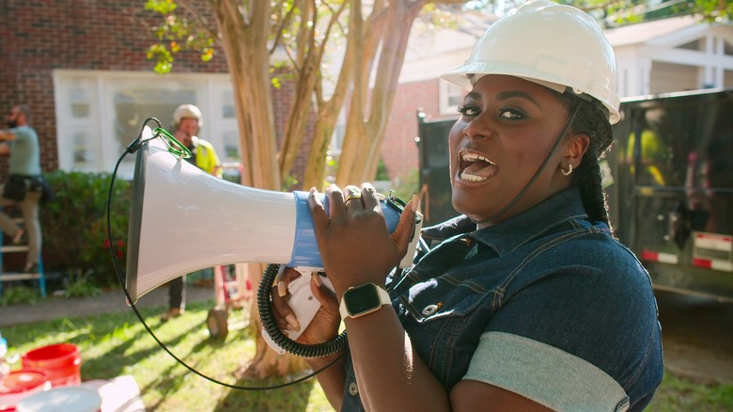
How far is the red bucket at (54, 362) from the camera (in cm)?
276.8
